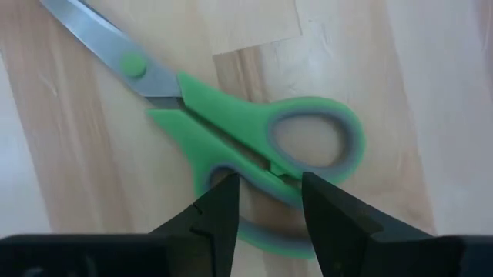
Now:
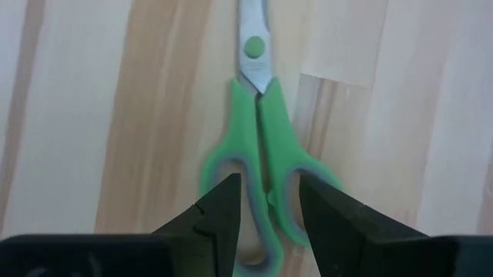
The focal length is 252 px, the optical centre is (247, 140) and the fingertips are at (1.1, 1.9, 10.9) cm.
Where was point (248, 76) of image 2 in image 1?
[154, 95]
